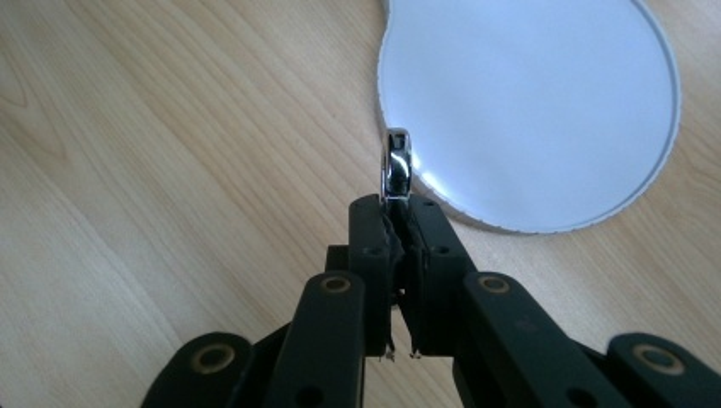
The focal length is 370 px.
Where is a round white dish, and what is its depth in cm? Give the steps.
Location: (526, 94)
Opposite edges: (380, 117), (679, 117)
Size in the image = 679 - 380 = 299 px
Actual size ~ 16.7 cm
Distance from the camera = focal length * actual size / size in the image = 370 * 16.7 / 299 = 20.7 cm
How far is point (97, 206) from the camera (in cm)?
20.5
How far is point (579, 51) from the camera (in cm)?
21.1
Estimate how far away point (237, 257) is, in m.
0.202
